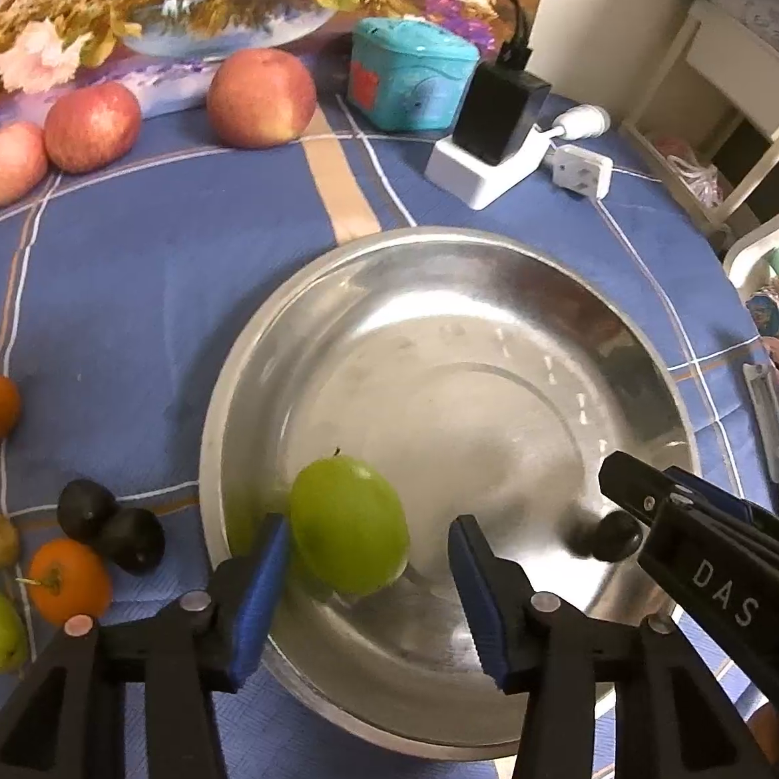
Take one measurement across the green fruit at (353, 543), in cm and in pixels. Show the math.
Real size ≈ 4.8 cm
Endpoints: (328, 458), (369, 593)
Apparent size = √((369 − 328)² + (593 − 458)²) = 141 px
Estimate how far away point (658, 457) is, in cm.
17.9
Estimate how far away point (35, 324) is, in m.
0.17
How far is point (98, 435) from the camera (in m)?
0.15
